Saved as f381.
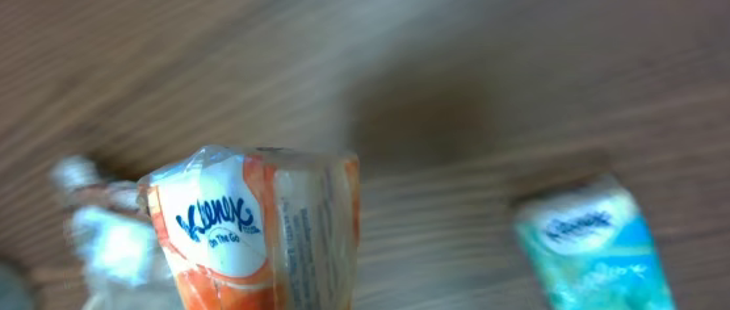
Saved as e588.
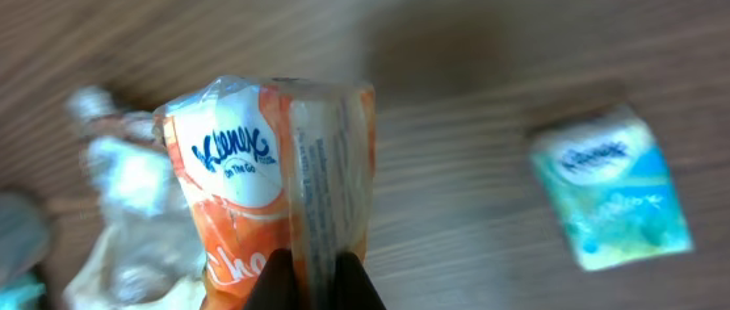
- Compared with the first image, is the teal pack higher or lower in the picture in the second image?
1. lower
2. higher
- 2.
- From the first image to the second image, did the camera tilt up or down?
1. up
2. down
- 2.
